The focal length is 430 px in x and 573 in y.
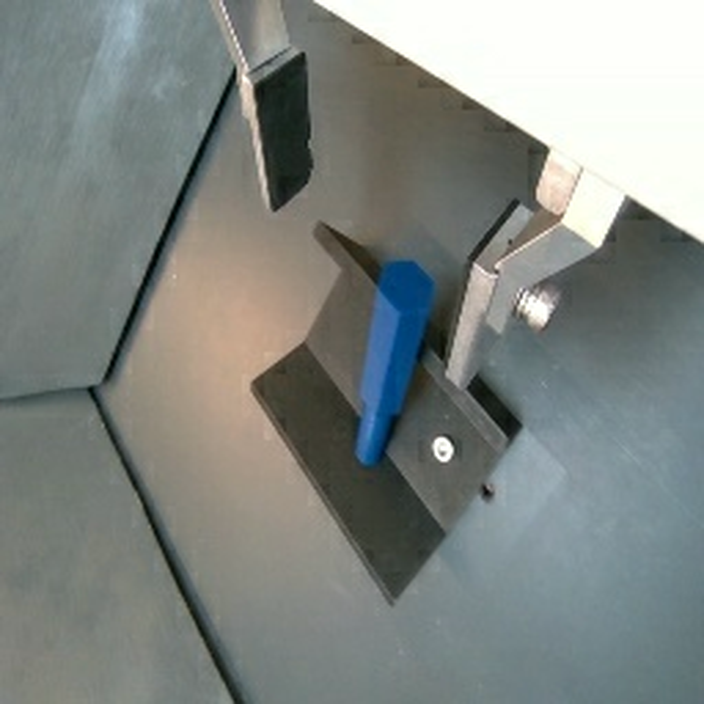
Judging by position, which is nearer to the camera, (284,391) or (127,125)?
(284,391)

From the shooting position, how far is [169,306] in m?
0.343

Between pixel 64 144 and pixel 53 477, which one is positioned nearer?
pixel 64 144

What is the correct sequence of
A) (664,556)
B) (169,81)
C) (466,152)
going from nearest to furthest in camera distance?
(664,556), (466,152), (169,81)

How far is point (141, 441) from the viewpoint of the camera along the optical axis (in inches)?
14.01

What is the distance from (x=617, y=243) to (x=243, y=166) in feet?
0.779

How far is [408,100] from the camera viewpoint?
24.9 cm

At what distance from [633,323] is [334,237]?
142mm

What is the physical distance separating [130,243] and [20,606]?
21.3 cm

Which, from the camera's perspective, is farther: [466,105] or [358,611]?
[358,611]

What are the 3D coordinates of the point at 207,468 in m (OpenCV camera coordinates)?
(-0.101, 0.065, 0.318)

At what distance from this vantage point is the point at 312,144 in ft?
0.920

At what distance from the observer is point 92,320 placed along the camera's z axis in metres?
0.353

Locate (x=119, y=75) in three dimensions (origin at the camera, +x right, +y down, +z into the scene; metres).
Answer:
(-0.159, -0.147, 0.301)

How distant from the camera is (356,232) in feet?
0.864

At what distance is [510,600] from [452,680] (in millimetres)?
47

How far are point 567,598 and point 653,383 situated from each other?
0.277 ft

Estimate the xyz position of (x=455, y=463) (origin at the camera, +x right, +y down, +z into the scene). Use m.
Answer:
(0.058, 0.044, 0.223)

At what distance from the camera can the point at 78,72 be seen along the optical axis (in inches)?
11.70

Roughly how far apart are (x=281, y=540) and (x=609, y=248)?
0.743ft

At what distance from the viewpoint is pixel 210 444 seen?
317mm

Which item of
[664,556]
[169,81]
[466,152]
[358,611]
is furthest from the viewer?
[169,81]

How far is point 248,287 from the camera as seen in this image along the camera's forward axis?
303 millimetres
